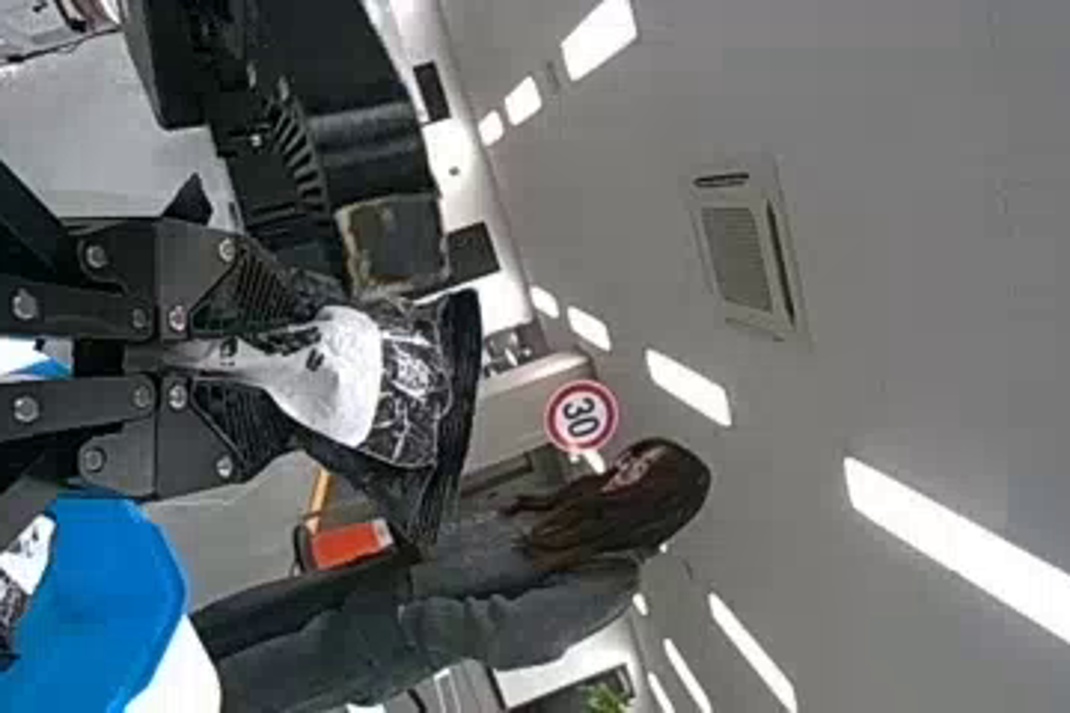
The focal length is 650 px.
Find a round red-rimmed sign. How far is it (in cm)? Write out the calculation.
Location: (581, 414)
Endpoints: (545, 415), (616, 415)
Size in the image = 616 - 545 = 71 px
Physical size ≈ 44.3 cm
Distance = focal length * physical size / size in the image = 650 * 44.3 / 71 = 405.6 cm
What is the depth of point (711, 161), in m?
3.257
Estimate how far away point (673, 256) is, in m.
3.959
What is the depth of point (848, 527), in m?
3.157
